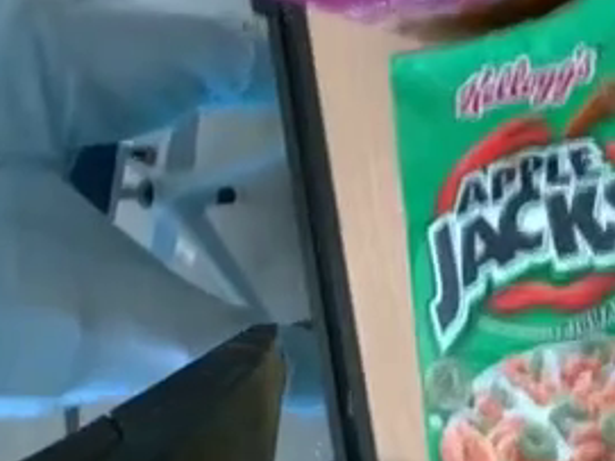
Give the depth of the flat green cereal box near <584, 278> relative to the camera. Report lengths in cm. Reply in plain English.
From the viewpoint of this photo, the flat green cereal box near <584, 278> is 14.4 cm away.
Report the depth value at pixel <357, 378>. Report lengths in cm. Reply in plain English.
Measured from the camera, pixel <357, 378> is 24.1 cm away.
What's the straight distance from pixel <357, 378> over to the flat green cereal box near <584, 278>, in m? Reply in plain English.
The distance of pixel <357, 378> from the flat green cereal box near <584, 278> is about 0.112 m.
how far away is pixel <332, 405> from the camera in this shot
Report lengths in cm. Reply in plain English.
The range from the camera to pixel <332, 405> is 24.7 cm.
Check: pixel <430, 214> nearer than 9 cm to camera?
no
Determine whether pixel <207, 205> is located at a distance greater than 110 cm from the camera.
yes
